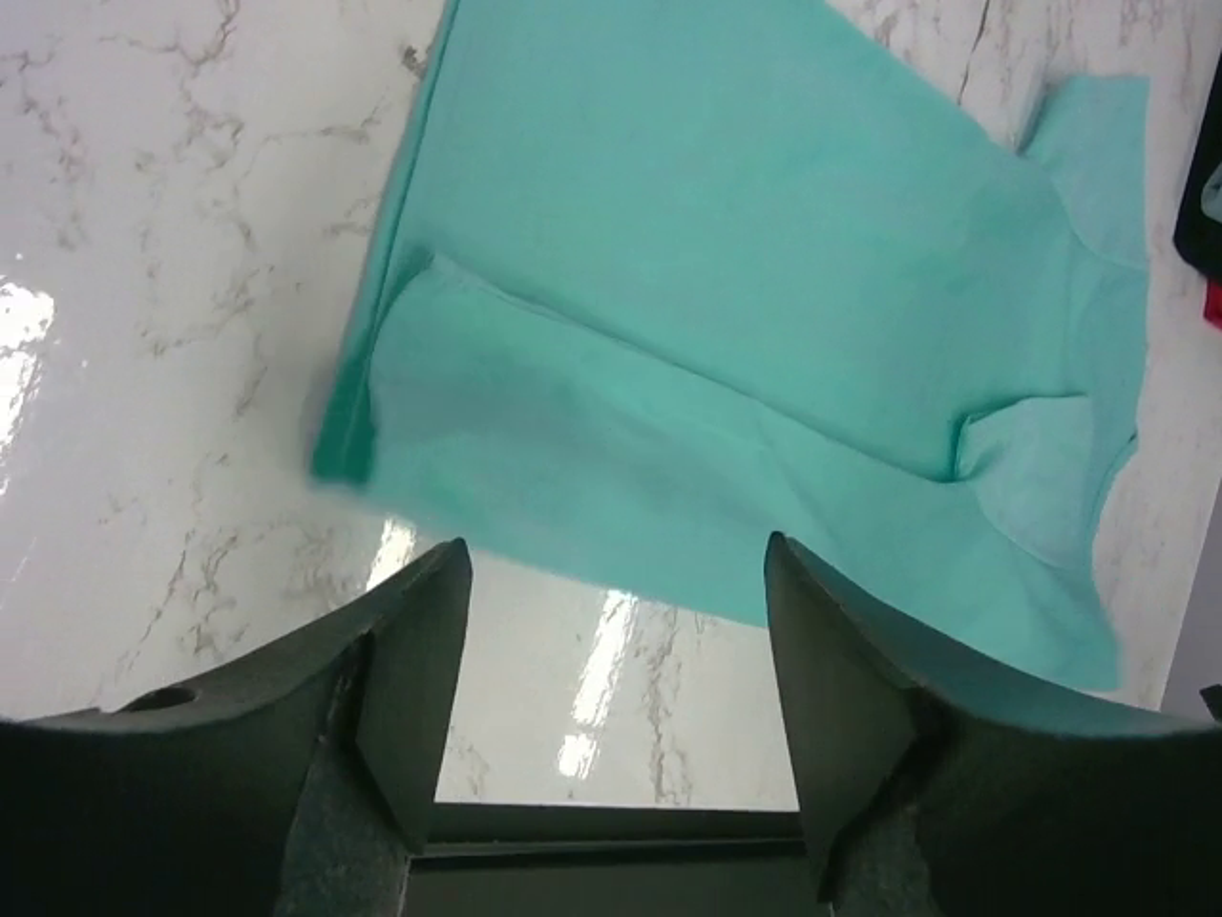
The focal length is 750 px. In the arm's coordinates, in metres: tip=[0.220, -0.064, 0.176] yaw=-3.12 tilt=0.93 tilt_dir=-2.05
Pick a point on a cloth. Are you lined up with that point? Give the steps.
Cloth: at (711, 287)
Spot straight below the gripper: (386, 476)
Offset right in the image ≈ 0.157 m
Offset up in the image ≈ 0.081 m
Image right, in the arm's axes = (cos(yaw), sin(yaw)) = (cos(-3.12), sin(-3.12)) = (-1.000, -0.022)
Image up, in the arm's axes = (-sin(yaw), cos(yaw)) = (0.022, -1.000)
Move = offset right * image right + offset up * image up = 0.157 * (-1.000, -0.022) + 0.081 * (0.022, -1.000) = (-0.155, -0.084) m
Target = tip + move = (0.220, -0.064) + (-0.155, -0.084) = (0.065, -0.148) m
Length of the move = sqrt((-0.155)^2 + (-0.084)^2) = 0.176 m
Lined up (within 0.02 m)? 0.176 >= 0.02, so no
